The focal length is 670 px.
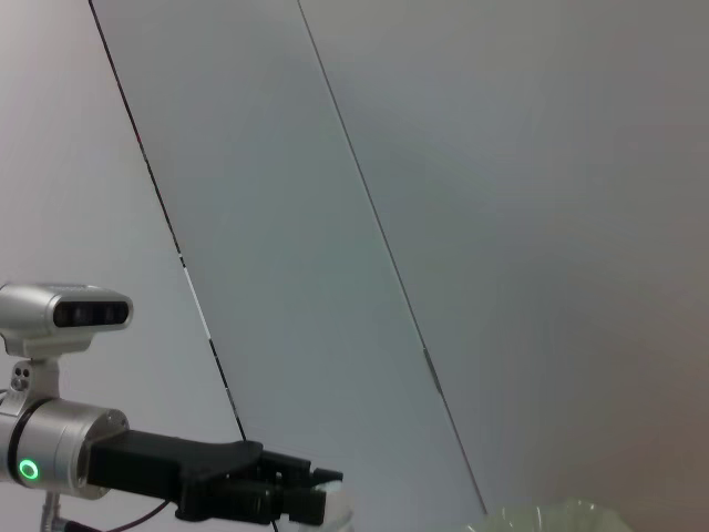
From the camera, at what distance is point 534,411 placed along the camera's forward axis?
59.6cm

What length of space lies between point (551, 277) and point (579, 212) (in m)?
0.06

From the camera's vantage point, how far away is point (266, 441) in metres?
0.94

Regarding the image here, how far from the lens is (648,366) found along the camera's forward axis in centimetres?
50.8

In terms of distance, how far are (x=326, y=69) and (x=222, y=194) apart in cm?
26.4

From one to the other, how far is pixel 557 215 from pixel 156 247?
0.62 m

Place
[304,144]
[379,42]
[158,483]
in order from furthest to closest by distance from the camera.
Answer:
[304,144]
[379,42]
[158,483]

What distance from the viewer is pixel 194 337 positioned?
974 mm

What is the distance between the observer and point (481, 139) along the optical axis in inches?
22.67

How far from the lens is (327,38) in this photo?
687 millimetres

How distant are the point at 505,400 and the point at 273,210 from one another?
36.5 centimetres

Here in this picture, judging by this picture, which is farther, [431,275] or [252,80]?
[252,80]

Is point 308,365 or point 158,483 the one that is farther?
point 308,365

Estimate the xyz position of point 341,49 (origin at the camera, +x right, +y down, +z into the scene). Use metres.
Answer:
(-0.020, -0.219, 0.675)

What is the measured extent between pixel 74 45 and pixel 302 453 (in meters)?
0.65

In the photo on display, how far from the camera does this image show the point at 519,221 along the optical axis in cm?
56.6

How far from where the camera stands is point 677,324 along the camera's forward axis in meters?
0.48

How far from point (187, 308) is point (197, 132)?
255mm

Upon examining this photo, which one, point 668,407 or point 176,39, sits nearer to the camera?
point 668,407

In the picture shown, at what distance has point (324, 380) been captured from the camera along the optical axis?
2.679 feet

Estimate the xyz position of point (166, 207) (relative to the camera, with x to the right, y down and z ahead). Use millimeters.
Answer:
(-291, -89, 1002)

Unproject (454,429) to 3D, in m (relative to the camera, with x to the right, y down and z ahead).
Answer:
(0.093, 0.162, 0.675)

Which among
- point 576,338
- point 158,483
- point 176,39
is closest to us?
point 158,483
